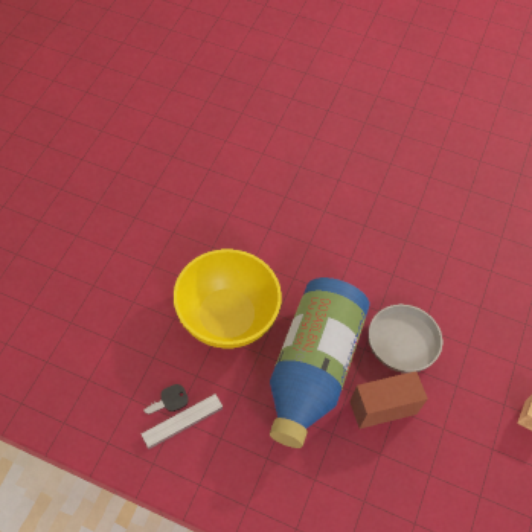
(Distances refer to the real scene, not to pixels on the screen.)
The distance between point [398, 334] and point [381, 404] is 9.8 cm.
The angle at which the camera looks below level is 59°.
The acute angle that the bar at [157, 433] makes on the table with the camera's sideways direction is 31°.
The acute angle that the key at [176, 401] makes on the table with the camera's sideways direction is 28°.
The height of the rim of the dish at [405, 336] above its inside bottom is 1.0 cm.
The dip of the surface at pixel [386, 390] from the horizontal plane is 0°.
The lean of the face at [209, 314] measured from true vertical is 88°.
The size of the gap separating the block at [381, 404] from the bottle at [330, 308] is 1.1 cm.
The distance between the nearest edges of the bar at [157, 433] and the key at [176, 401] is 0.5 cm.
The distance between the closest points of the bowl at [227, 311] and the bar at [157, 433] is 4.3 cm.
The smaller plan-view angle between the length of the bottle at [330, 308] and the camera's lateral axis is 70°.
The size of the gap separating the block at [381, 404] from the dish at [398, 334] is 1.1 cm.
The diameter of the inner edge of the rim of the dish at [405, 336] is 6.7 cm.
